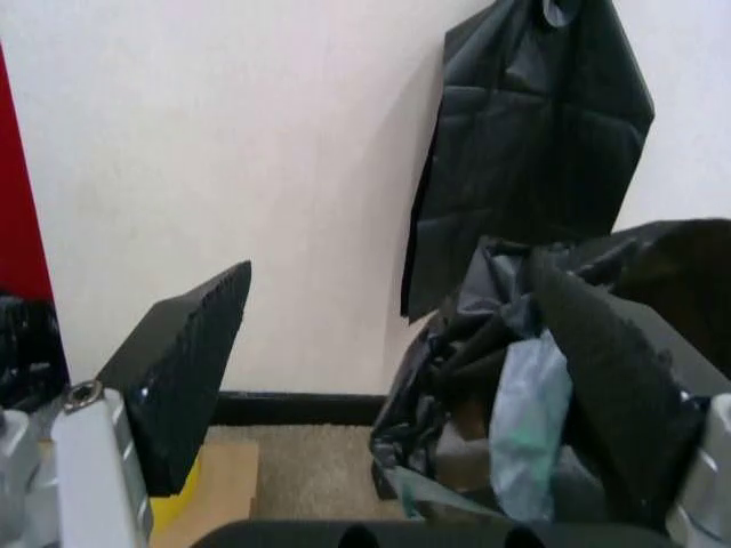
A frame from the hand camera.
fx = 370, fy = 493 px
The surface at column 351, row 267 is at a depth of 21.6 inches.
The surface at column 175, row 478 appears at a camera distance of 3.3 inches.
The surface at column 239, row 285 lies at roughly 4.6 inches from the camera.
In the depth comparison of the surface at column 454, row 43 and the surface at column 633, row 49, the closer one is the surface at column 454, row 43.
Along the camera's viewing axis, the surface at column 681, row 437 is 2.9 inches out.
